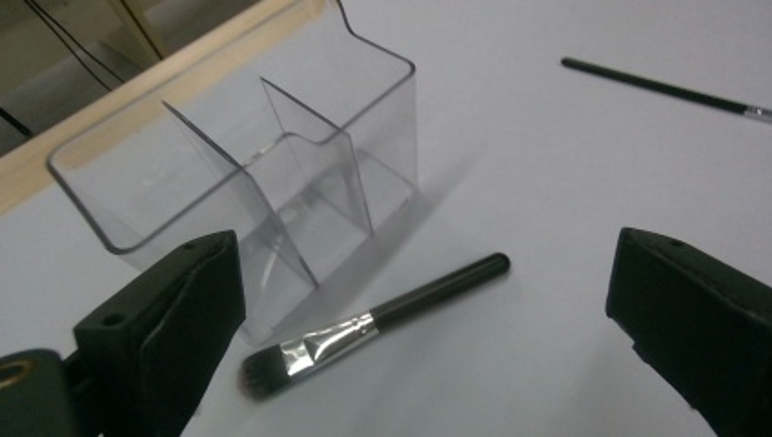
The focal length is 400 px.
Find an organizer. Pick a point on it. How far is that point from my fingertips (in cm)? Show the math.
Where the fingertips would meet: at (420, 244), depth ≈ 11.4 cm
Organizer: at (261, 115), depth ≈ 18.6 cm
Ahead = object depth − fingertip depth = 18.6 − 11.4 = 7.2 cm
Right of the fingertips ≈ -6.9 cm
Down from the fingertips ≈ -5.6 cm
Distance = √(ahead² + right² + down²) = √(7.2² + (-6.9)² + (-5.6)²) = 11.4 cm
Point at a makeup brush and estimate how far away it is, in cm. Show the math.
Position in the image: (283, 363)
Edges: (243, 383), (503, 253)
Span in the image = √((503 − 243)² + (383 − 253)²) = 291 px
True span ≈ 14.1 cm
Depth = focal length × true span / span in the image = 400 × 14.1 / 291 = 19.4 cm
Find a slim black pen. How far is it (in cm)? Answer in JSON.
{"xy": [743, 110], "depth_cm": 24.4}
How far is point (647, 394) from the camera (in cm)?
16.9
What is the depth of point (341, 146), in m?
0.152
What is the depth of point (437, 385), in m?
0.178
